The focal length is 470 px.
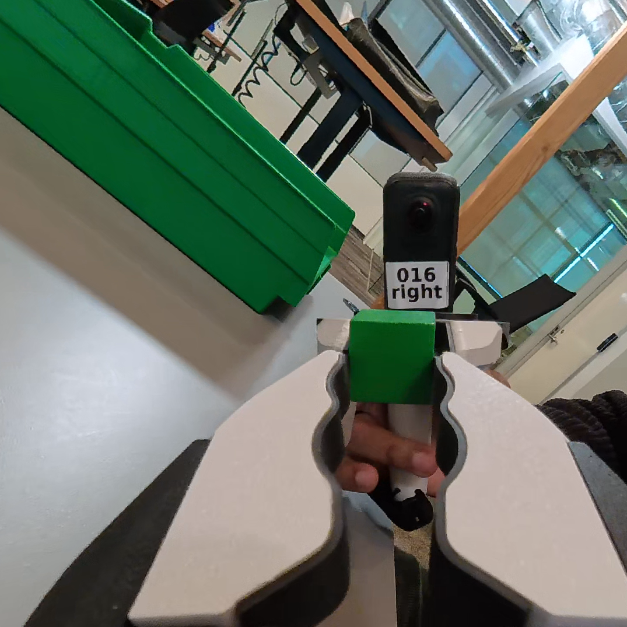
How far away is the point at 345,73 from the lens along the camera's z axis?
172.1cm

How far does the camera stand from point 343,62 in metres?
1.711

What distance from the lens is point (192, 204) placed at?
1.329 ft

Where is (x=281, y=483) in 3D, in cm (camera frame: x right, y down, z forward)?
(-0.5, 3.1, 8.2)

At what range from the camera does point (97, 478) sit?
0.188 metres

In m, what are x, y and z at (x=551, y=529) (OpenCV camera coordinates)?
(0.037, 0.034, 0.064)

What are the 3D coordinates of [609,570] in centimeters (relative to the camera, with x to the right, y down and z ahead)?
(4.3, 3.7, 5.6)

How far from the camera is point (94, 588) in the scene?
0.068m

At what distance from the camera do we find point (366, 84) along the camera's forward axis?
1710mm

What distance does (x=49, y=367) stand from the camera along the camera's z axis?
224 mm

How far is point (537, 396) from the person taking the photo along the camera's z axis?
328.3cm

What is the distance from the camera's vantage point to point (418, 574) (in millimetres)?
276
